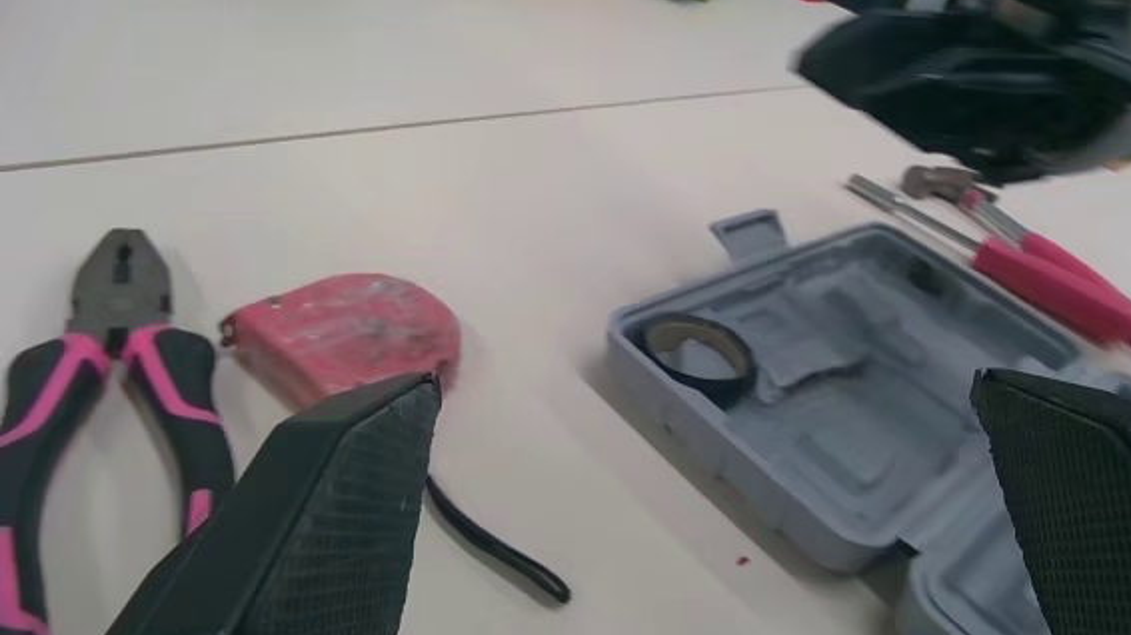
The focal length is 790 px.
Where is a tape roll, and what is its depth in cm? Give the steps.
Position in the image: (706, 382)
Edges: (648, 320), (755, 387)
Apparent size = √((755 − 648)² + (387 − 320)²) = 126 px
Real size ≈ 4.5 cm
Depth = focal length × real size / apparent size = 790 × 4.5 / 126 = 28.2 cm
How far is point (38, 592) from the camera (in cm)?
16.3
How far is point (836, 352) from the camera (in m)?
0.31
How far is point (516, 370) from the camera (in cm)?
26.8
